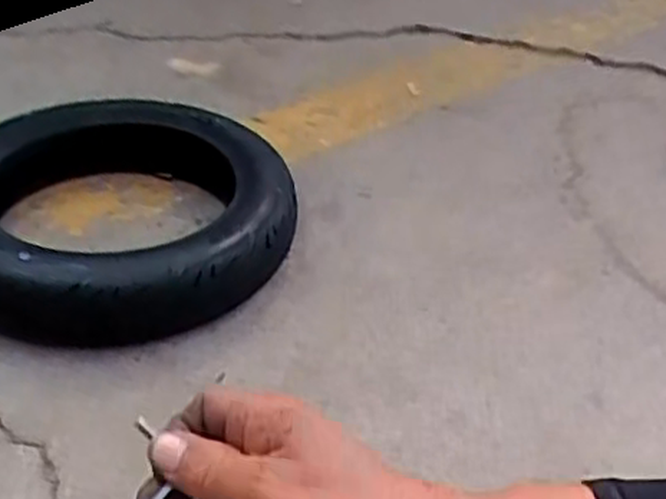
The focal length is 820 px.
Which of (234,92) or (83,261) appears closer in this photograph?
(83,261)

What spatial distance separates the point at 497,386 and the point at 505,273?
0.17m

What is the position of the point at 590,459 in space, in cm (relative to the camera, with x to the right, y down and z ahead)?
(21.6, 17.6, 69.2)

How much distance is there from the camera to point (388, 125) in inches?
43.86

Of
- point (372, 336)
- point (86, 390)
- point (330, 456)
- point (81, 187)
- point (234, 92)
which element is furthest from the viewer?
point (234, 92)

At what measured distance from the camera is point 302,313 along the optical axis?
2.550 ft

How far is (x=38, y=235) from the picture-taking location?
32.79 inches

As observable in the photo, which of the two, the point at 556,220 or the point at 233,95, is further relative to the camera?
the point at 233,95

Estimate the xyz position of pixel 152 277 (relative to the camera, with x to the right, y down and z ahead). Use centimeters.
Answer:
(-15.4, 2.4, 70.2)

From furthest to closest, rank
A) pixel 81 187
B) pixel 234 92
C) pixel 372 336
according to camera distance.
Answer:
1. pixel 234 92
2. pixel 81 187
3. pixel 372 336

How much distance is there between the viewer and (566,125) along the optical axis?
117.3cm

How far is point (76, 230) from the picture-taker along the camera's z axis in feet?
2.73

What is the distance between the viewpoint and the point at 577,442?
0.70 metres

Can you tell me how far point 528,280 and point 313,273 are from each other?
22.9cm

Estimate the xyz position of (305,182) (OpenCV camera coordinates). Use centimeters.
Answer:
(-3.2, -7.6, 93.3)

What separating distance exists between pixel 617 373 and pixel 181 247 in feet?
1.38

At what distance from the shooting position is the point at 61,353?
2.327ft

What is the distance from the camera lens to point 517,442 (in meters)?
0.69

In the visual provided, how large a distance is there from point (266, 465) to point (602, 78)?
3.655 ft

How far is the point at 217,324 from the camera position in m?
0.75

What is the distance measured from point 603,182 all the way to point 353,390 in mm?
539

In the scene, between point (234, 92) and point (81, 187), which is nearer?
point (81, 187)

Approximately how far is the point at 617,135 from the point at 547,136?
0.473 ft
